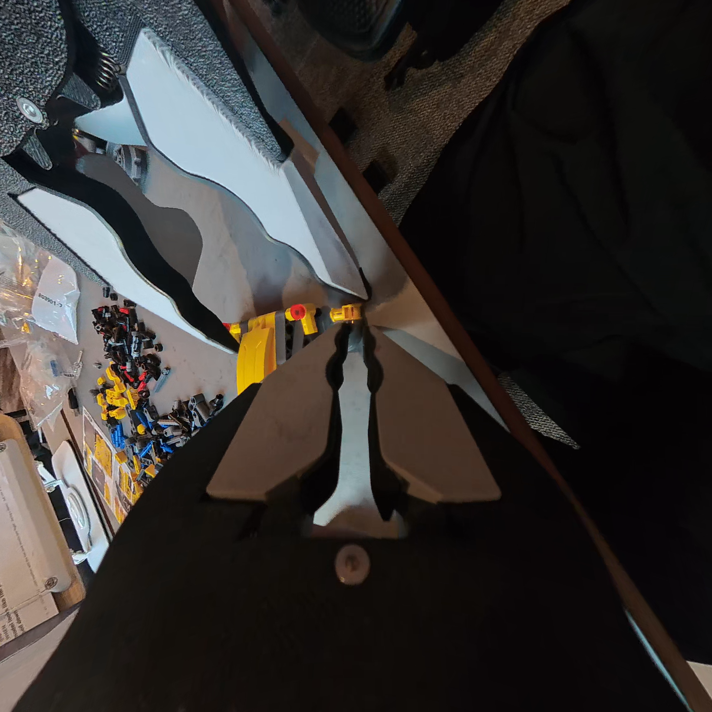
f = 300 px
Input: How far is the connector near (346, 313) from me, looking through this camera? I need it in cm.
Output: ~15.0 cm
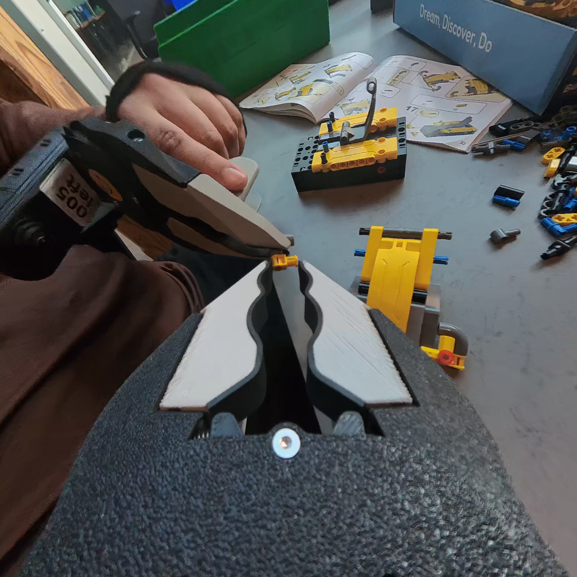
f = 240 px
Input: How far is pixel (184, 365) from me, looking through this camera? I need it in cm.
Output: ~7.3 cm
